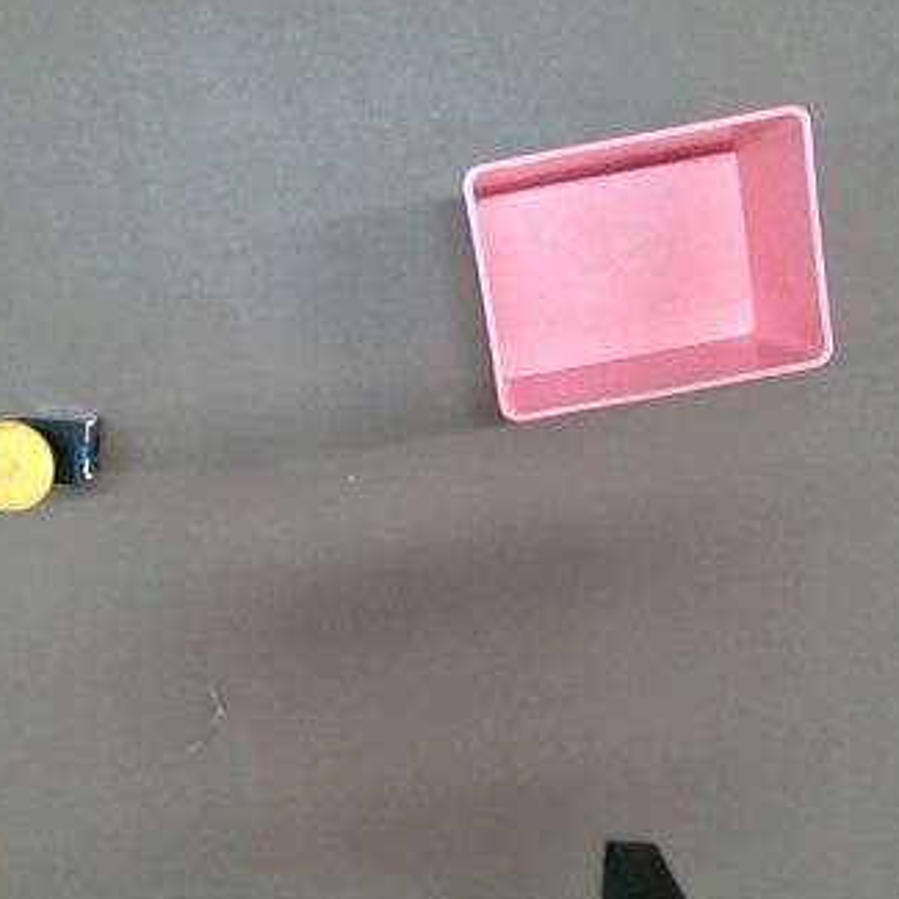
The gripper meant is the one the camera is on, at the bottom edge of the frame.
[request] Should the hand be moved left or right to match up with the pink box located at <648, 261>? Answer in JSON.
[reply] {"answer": "right"}
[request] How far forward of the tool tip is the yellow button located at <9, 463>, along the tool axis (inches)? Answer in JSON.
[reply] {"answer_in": 11.7}
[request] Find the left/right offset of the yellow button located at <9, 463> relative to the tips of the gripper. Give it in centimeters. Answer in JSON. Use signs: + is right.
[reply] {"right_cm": -13.9}
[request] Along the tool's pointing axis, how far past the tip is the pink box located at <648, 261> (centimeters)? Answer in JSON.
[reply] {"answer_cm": 36.4}
